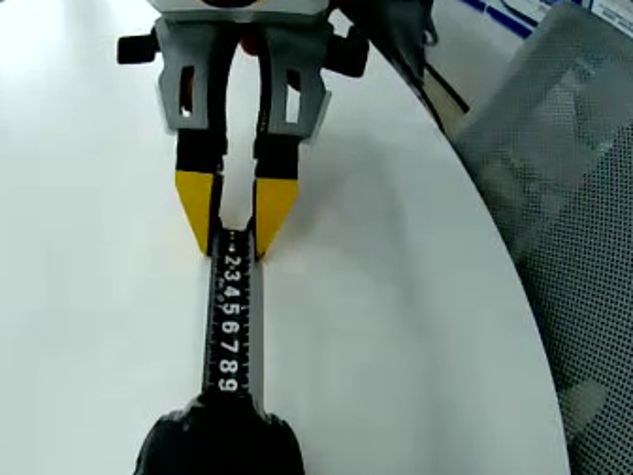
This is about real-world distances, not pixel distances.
How far are pixel (219,325) and pixel (340,142) from each other?
Answer:
195 mm.
Given pixel (340,142) and pixel (530,391), return the one farther from the camera.
Answer:
Pixel (340,142).
Please compute the straight-line distance between pixel (447,68) and pixel (530,391).
Answer:
2636 mm.
At what distance from the camera does pixel (44,402) appear?
Answer:
147 mm.
Say whether pixel (16,421) sits closer to the lens than pixel (447,68) does.
Answer:
Yes.
